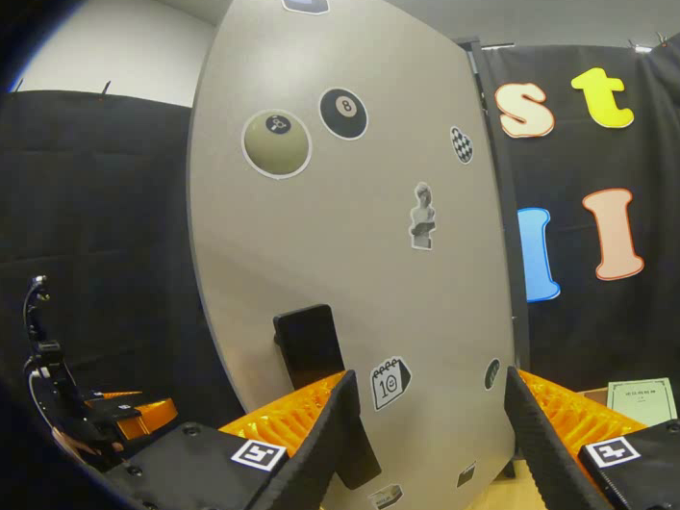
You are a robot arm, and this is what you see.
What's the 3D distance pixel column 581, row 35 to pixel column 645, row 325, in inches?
~23.7 in

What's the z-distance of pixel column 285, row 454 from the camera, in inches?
~2.9 in

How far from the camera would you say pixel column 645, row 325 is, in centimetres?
~26.8 cm

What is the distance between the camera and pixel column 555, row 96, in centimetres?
~32.0 cm

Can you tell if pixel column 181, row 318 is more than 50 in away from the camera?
No

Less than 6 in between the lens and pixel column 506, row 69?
No

